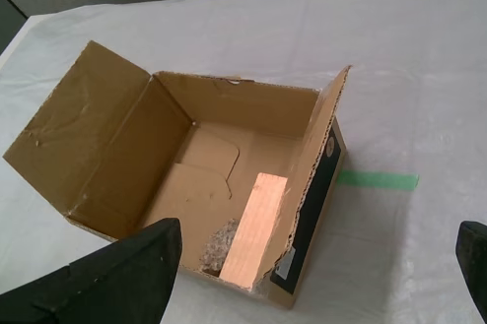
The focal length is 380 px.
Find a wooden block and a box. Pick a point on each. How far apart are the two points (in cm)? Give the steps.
Wooden block: at (239, 272), depth ~ 38.0 cm
Box: at (127, 149), depth ~ 45.6 cm
Difference in the image plane ~ 19.1 cm
Depth difference = 45.6 - 38.0 = 7.6 cm
Distance = sqrt(difference in the image plane**2 + depth difference**2) = sqrt(19.1**2 + 7.6**2) = 20.6 cm
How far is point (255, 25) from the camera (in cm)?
62.7
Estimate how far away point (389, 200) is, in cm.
41.8
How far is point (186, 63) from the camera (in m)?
0.630
